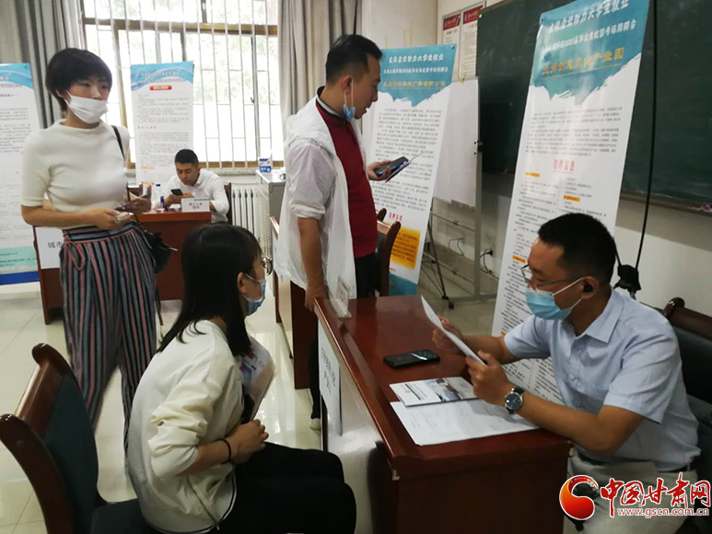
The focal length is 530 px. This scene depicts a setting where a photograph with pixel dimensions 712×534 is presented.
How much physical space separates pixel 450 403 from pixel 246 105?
4.92 metres

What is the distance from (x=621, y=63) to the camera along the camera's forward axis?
5.19 ft

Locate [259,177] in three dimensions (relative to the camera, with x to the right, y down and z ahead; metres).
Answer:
(-0.89, -0.82, 4.86)

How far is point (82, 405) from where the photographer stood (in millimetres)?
1149

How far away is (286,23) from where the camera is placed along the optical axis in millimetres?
5024

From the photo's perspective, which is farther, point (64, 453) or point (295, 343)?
point (295, 343)

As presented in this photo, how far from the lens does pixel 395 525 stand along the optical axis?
3.09ft

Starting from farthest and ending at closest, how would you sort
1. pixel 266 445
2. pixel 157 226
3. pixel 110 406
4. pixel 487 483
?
pixel 157 226, pixel 110 406, pixel 266 445, pixel 487 483

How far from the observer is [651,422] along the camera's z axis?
3.70 feet

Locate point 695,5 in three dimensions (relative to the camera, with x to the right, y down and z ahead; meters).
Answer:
(1.31, -1.01, 2.03)

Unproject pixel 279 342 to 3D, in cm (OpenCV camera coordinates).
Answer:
(-46, 46, 321)

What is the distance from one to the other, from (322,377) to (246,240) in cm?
62

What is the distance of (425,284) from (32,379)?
12.0 ft

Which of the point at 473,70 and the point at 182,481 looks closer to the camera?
the point at 182,481

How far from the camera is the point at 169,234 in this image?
359 centimetres

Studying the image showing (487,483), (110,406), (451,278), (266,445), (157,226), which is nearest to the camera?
(487,483)

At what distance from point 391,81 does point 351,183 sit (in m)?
1.76

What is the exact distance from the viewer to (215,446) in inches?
41.1

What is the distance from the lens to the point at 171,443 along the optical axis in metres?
0.94

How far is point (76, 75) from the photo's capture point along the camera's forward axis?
1622mm

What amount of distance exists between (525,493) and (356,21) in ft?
16.5

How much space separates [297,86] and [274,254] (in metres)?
3.09

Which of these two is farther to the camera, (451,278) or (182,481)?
(451,278)
